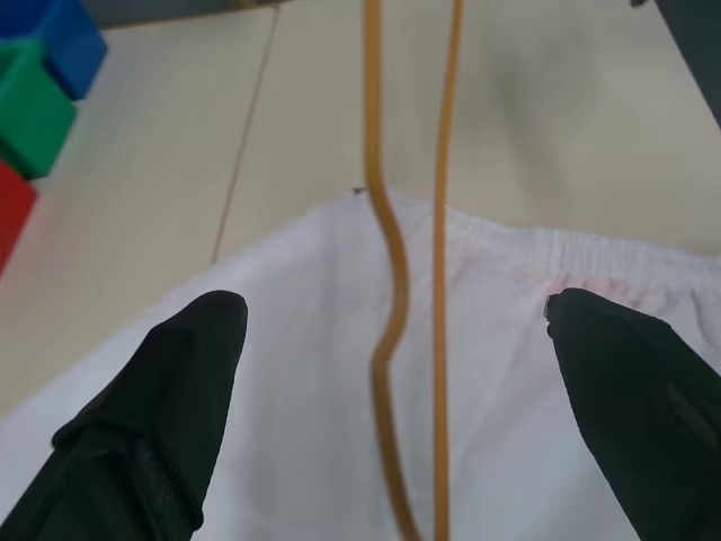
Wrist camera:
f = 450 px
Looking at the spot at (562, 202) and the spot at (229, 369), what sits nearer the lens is the spot at (229, 369).
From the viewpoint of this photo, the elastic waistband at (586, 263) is 10 in away.
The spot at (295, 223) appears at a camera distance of 12 in.
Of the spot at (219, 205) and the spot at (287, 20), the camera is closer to the spot at (219, 205).
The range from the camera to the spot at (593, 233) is 11 in.
